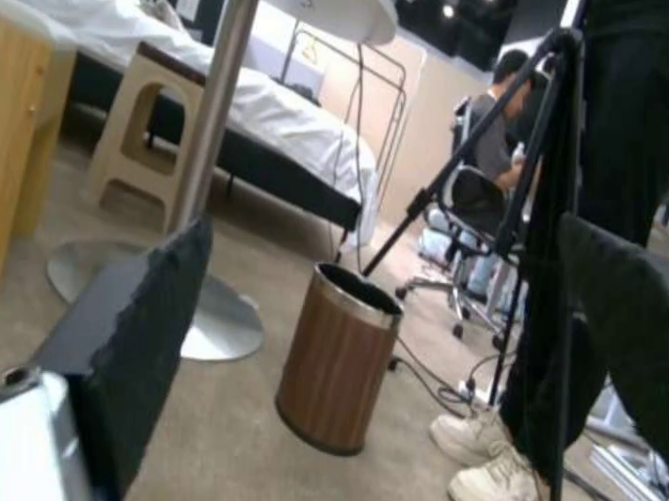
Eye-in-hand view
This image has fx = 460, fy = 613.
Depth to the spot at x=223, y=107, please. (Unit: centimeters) roughly 119.4 centimeters
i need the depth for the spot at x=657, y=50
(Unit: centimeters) roughly 92.7 centimeters
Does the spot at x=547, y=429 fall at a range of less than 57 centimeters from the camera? no
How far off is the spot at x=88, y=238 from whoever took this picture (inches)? roughly 55.1 inches
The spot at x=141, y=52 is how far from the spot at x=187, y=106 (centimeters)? roughly 21.9 centimeters
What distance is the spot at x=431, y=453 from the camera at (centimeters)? roughly 122.4 centimeters
